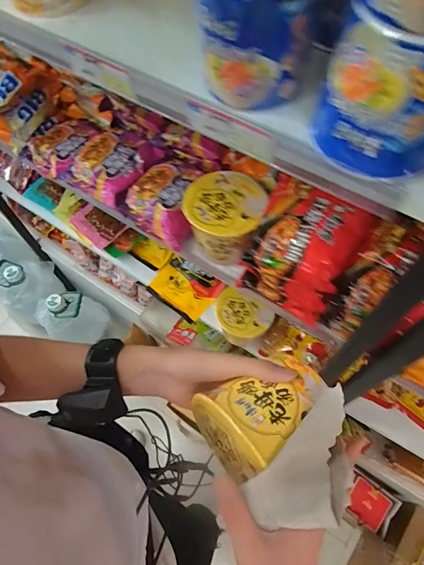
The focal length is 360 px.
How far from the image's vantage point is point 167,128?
68.6 cm

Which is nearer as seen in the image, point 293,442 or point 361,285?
point 293,442

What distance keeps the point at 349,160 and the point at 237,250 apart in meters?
0.29

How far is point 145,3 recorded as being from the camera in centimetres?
53.9

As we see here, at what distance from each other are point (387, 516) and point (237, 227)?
109.8 centimetres

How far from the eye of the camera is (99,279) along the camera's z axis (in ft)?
4.34

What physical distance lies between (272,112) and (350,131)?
0.11 meters

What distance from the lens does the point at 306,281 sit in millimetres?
482

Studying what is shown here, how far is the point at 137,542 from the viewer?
420 millimetres

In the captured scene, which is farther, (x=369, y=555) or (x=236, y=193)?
(x=369, y=555)

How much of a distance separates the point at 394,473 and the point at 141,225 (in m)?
0.98

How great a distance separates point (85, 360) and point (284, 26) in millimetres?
372

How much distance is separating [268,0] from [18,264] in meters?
1.43

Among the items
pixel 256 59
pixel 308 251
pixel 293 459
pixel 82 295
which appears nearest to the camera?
pixel 293 459

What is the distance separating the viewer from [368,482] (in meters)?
1.12

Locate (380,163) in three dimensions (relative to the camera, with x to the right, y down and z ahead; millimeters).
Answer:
(148, -103, 313)

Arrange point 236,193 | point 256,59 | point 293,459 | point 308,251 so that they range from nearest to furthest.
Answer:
point 293,459 → point 256,59 → point 308,251 → point 236,193

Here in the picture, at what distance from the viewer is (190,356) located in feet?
1.18

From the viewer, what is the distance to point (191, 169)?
2.162 feet

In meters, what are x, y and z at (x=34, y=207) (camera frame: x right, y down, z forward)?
(-0.556, -0.230, 1.148)

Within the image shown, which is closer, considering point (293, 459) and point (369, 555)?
point (293, 459)

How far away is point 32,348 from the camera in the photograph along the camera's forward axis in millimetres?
404

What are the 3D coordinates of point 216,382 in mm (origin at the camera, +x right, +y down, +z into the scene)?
(5, 105, 365)
